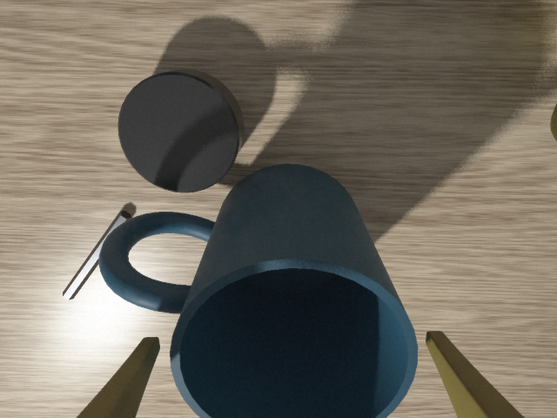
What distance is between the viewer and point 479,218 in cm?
20.1

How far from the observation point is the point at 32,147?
0.19 meters

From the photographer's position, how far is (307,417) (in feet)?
0.47

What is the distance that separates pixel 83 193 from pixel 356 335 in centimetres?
15.1

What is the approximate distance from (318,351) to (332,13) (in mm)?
147

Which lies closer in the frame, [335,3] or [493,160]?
[335,3]

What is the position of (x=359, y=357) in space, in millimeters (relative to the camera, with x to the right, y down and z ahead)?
(32, 59, 153)

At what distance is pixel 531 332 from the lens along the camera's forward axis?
0.23m

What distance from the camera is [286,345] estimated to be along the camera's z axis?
0.582ft

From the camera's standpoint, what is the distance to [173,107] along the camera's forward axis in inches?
6.19

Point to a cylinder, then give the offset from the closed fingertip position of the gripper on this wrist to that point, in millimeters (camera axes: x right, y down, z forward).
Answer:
[181,130], offset (-45, -79, 26)

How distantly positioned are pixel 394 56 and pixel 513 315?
165 millimetres

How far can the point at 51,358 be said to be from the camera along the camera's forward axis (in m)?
0.24

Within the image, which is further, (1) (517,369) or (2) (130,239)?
(1) (517,369)

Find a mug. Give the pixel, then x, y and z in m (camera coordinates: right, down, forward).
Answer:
[278,314], at (0.000, 0.054, 0.197)

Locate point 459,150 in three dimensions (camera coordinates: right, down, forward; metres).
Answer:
(0.088, -0.029, 0.188)

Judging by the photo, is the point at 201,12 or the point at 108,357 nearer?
the point at 201,12

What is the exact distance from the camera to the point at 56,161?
191 mm
